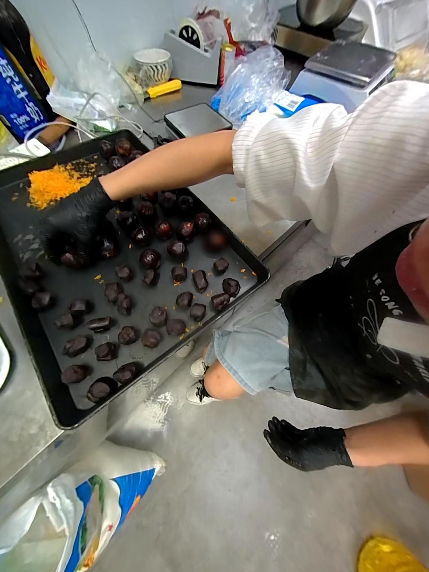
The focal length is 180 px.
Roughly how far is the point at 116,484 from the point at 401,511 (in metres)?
1.210

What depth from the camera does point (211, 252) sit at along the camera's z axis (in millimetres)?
400

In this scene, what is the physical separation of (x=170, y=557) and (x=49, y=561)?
491 millimetres

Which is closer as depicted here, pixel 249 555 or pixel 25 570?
pixel 25 570

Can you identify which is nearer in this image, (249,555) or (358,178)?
(358,178)

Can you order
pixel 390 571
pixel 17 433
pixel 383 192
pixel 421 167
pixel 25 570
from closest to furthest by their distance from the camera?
pixel 421 167 → pixel 383 192 → pixel 17 433 → pixel 25 570 → pixel 390 571

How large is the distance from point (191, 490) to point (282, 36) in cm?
191.7

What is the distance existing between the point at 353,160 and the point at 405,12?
1377mm

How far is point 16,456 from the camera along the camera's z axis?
246 millimetres

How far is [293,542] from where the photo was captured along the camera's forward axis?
72.0 cm

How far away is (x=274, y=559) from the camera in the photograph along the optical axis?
27.70 inches

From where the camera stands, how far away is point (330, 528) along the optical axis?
0.748m

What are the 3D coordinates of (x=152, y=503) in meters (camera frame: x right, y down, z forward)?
(-0.258, 0.906, 0.758)

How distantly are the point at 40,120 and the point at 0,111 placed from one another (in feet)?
0.272

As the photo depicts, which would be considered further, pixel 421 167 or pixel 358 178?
pixel 358 178

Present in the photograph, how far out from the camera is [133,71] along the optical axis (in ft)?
1.931

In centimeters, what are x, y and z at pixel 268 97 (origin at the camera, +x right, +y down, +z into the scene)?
(14.8, -51.7, 50.1)

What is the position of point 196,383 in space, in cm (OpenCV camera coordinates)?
(-8.5, 47.4, 88.6)

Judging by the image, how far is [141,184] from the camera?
0.297 meters

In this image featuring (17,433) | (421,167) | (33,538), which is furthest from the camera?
(33,538)

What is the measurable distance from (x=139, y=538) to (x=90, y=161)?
1381mm

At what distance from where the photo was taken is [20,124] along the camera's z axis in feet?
1.633

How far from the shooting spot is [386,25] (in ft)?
2.502
